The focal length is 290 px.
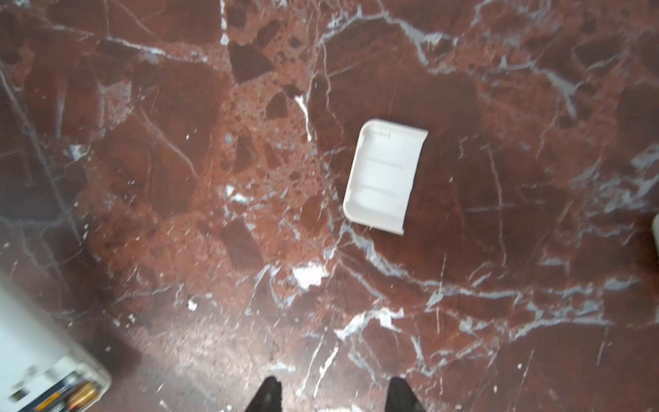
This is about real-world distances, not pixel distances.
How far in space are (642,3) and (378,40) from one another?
147 mm

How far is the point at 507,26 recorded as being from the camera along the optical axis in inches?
6.91

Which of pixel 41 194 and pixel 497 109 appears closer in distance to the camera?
pixel 497 109

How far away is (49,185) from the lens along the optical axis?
0.650ft

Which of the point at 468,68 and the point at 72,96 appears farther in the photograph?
the point at 72,96

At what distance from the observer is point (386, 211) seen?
0.171 m

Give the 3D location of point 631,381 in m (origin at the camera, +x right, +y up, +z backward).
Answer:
(0.169, -0.092, -0.157)

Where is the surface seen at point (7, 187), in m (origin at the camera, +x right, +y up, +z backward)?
(-0.221, 0.011, -0.201)

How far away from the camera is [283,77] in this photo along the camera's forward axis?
18.7 cm

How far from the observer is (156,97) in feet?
0.637

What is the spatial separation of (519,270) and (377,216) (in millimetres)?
87

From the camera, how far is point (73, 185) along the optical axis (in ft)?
0.644

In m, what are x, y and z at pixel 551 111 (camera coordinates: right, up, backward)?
(0.128, 0.050, -0.170)

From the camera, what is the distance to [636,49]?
0.168 metres

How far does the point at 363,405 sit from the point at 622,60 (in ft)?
0.780

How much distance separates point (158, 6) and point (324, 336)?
0.225 m

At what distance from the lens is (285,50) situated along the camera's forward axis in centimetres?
18.8

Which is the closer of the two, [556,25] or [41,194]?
[556,25]

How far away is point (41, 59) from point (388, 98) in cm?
23.4

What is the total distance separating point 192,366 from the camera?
0.181 m

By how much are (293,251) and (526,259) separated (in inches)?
5.39
